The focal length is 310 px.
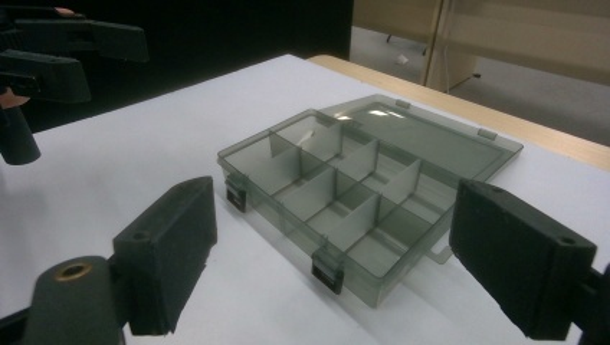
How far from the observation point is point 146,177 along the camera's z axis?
34.5 cm

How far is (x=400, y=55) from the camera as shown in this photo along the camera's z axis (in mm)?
2400

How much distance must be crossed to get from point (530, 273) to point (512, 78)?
97.01 inches

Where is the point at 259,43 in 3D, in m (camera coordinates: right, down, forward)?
(-0.152, -0.439, 1.065)

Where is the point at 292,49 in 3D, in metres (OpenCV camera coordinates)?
(-0.044, -0.464, 1.180)

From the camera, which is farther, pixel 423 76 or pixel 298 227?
pixel 423 76

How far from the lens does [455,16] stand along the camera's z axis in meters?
1.483

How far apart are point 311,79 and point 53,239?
41.1 cm

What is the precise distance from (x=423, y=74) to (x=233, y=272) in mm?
1766

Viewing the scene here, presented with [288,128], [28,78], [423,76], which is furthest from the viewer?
[423,76]

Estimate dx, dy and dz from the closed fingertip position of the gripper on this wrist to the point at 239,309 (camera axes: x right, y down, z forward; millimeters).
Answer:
(-55, 91, 108)

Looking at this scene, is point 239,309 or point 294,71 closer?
point 239,309

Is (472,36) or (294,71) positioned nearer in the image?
(294,71)

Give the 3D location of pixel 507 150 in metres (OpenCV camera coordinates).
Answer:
(0.226, -0.025, 0.347)

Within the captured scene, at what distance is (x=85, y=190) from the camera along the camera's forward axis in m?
0.330

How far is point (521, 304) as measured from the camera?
0.233ft

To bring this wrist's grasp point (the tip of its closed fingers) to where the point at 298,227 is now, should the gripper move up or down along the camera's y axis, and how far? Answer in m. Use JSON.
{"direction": "down", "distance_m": 0.035}

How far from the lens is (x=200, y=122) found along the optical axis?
0.435 m

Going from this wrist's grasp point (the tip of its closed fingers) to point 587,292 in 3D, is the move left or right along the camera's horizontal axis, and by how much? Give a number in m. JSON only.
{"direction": "right", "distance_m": 0.047}

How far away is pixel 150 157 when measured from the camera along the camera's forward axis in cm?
37.3

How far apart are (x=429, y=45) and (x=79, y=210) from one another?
5.704ft

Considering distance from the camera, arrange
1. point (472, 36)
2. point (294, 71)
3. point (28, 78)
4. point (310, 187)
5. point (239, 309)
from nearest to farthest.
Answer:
point (28, 78) < point (239, 309) < point (310, 187) < point (294, 71) < point (472, 36)

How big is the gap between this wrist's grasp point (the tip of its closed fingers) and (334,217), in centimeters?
17.9

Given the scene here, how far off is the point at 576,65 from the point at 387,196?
142.7 centimetres

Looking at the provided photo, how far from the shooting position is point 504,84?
1988 mm

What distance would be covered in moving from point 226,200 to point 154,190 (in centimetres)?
8.3

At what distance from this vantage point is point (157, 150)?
0.386m
